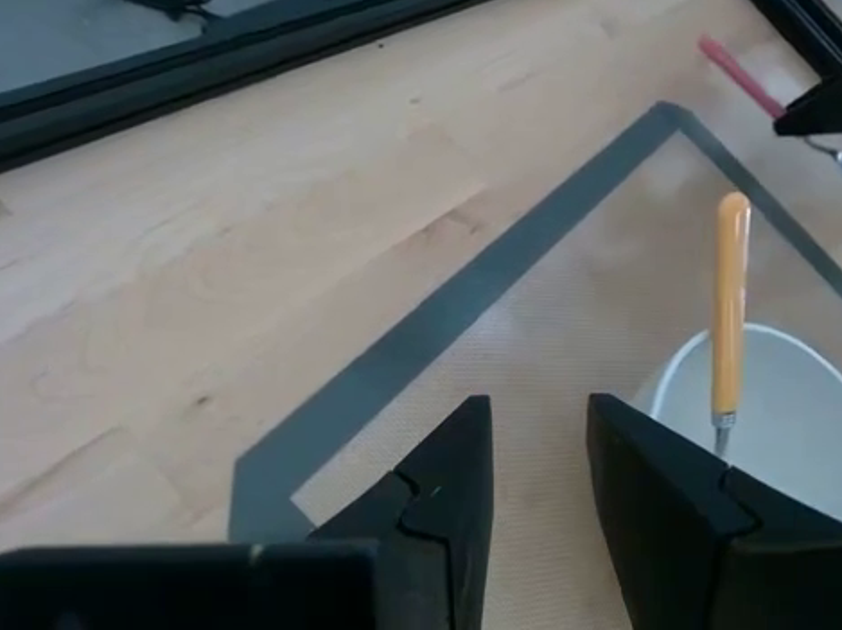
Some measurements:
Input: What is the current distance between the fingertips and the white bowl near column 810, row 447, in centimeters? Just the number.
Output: 24.8
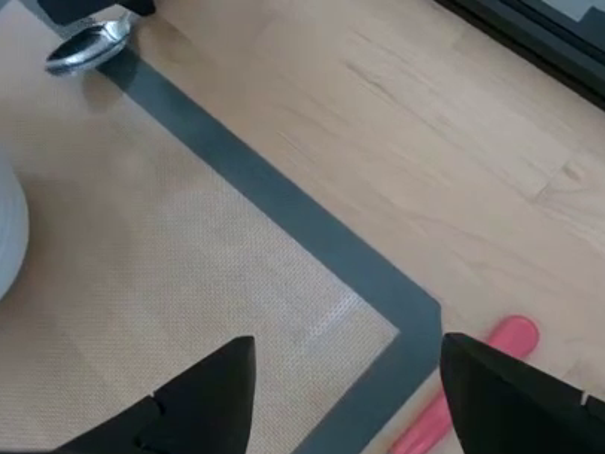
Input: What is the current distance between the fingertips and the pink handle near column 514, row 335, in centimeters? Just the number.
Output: 16.3
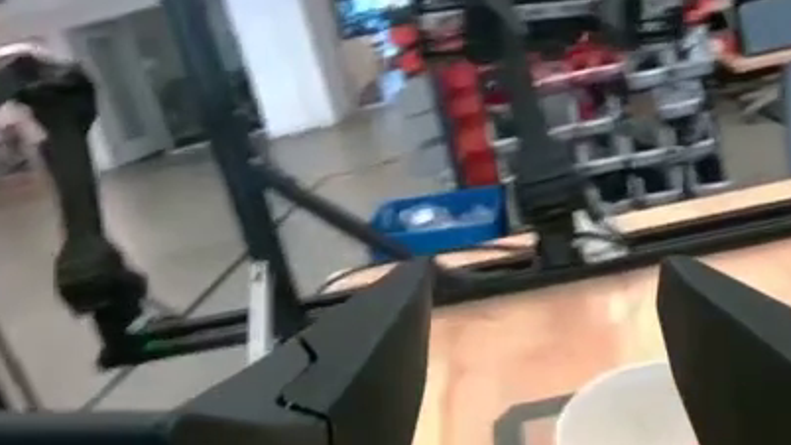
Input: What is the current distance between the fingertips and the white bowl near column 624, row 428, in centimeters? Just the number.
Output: 40.8
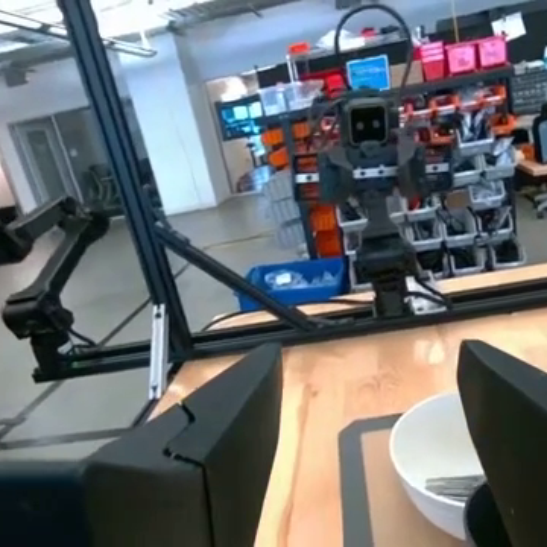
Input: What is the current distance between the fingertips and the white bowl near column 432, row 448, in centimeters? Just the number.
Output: 39.0
